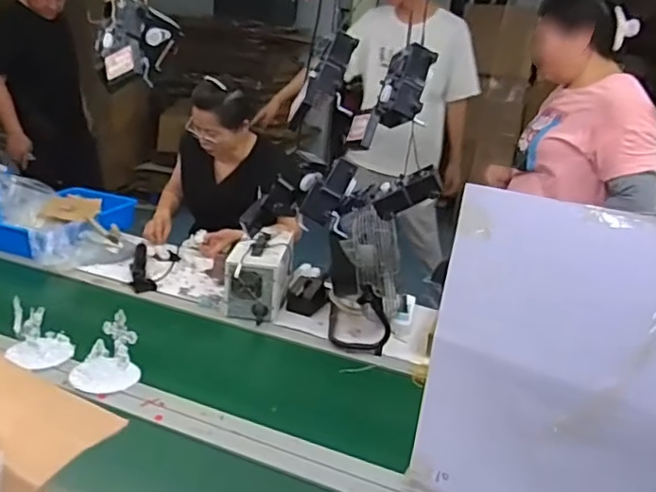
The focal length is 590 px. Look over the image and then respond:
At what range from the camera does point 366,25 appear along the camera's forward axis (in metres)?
2.451

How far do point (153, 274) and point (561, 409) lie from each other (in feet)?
3.710

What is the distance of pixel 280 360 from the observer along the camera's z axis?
1.301 metres

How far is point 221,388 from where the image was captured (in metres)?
1.283

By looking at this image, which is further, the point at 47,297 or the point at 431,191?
the point at 47,297

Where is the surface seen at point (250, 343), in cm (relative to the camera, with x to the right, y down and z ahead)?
(-17.5, 21.8, 132.5)

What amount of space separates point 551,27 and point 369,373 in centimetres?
114.5

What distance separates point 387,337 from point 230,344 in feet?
1.154

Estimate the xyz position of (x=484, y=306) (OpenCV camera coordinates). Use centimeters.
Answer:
(22.2, 8.6, 84.7)

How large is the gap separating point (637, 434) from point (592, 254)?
24.1 centimetres

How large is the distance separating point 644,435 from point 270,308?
0.829 meters

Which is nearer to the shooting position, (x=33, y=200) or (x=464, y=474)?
(x=464, y=474)

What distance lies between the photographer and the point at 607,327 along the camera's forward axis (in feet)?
2.506

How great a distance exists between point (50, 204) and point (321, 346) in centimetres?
97.2

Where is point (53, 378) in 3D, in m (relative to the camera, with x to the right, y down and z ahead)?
(-0.547, 0.263, 1.169)

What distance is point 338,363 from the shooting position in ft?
4.219

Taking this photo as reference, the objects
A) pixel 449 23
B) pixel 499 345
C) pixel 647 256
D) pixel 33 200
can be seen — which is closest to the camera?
pixel 647 256

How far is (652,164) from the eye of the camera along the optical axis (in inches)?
58.19

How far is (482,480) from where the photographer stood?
0.907m

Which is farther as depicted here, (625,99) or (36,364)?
(625,99)

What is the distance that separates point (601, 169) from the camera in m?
1.530

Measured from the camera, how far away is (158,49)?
38.68 inches

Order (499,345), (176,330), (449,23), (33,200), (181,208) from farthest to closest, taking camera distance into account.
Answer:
(449,23), (181,208), (33,200), (176,330), (499,345)
